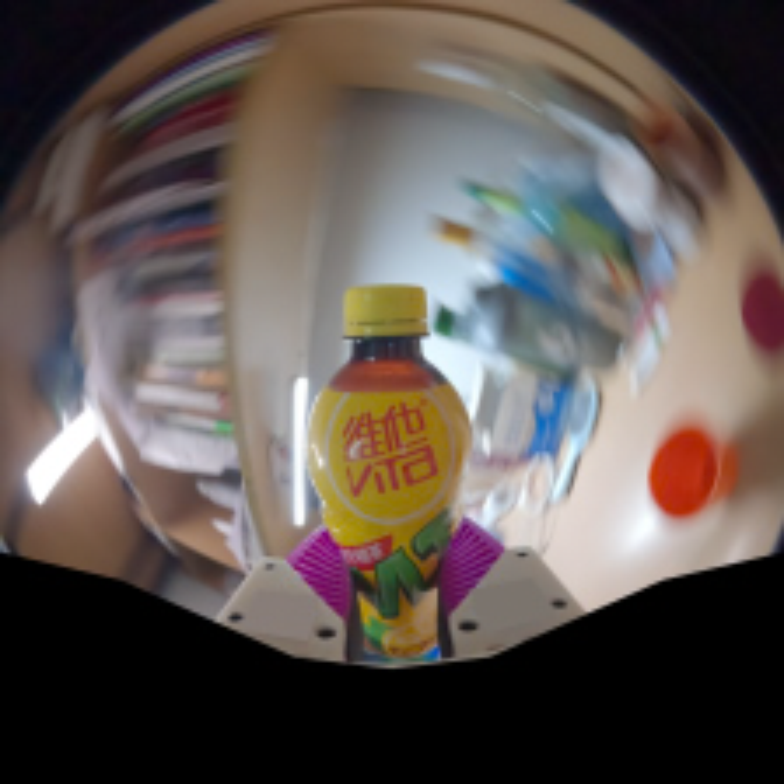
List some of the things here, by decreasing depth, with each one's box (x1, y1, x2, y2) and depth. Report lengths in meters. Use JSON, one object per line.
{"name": "blue white package", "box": [525, 378, 574, 458], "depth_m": 0.429}
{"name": "book", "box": [154, 413, 234, 438], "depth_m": 0.418}
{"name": "book", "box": [133, 382, 231, 413], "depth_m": 0.355}
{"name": "book", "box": [136, 364, 228, 388], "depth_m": 0.354}
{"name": "book", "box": [150, 336, 224, 357], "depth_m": 0.341}
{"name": "book", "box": [144, 290, 224, 318], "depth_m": 0.310}
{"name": "book", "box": [119, 270, 217, 301], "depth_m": 0.298}
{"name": "book", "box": [119, 245, 217, 298], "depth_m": 0.280}

